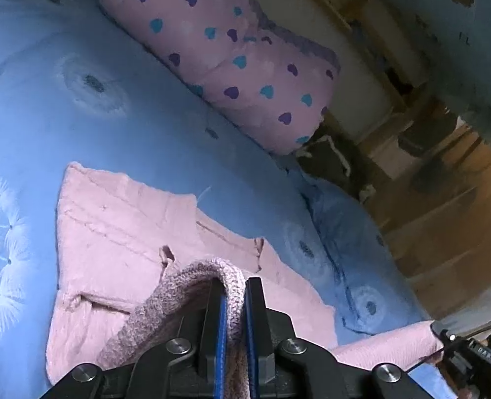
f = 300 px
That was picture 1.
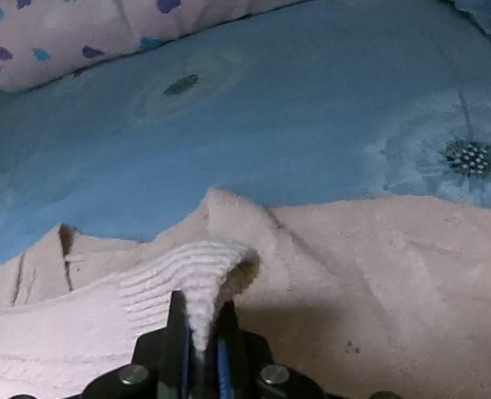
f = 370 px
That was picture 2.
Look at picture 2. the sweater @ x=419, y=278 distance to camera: 7.3 inches.
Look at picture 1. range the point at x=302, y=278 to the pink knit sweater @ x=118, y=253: 14.8 inches.
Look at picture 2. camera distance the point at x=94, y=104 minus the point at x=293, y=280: 12.8 inches.
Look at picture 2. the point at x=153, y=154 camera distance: 14.8 inches.
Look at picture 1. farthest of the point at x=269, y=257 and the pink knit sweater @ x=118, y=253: The point at x=269, y=257.
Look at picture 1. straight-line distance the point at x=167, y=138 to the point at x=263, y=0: 41.5 inches.
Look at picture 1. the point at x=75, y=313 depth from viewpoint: 7.8 inches.
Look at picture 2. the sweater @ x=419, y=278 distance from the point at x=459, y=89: 8.2 inches.
